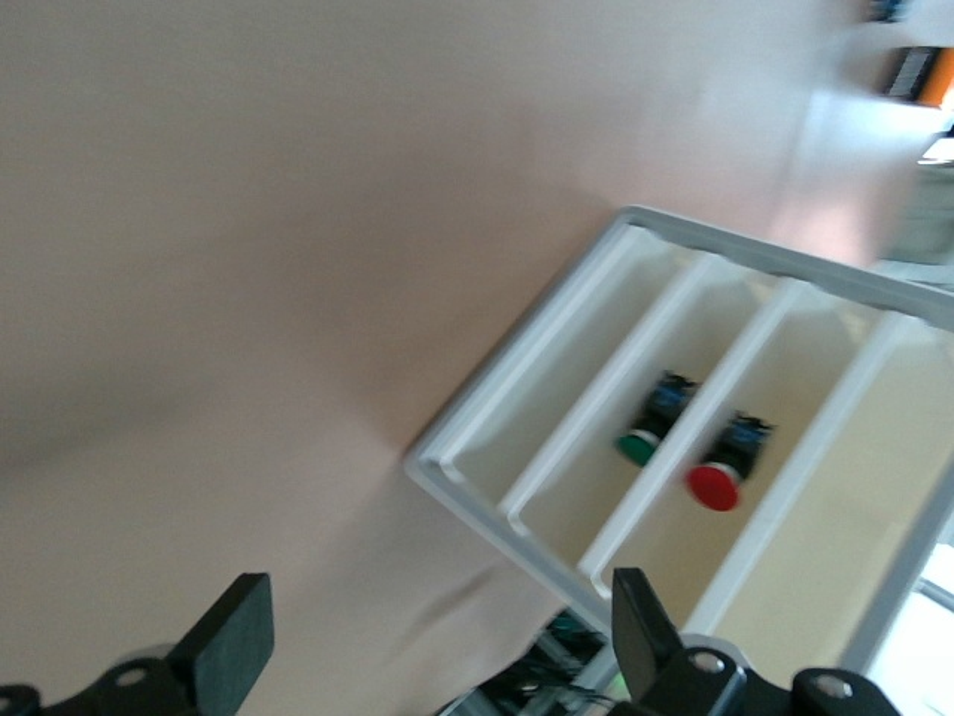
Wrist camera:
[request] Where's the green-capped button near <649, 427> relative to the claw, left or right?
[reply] Right.
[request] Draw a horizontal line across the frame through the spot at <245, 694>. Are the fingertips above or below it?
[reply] Above.
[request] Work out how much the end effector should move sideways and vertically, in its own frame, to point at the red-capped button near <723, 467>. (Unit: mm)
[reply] Right 180mm / down 31mm.
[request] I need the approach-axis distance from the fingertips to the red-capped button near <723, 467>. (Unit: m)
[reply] 0.238m.
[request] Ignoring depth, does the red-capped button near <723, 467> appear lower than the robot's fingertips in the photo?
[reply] No.
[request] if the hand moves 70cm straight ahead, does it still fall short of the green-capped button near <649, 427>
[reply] No.
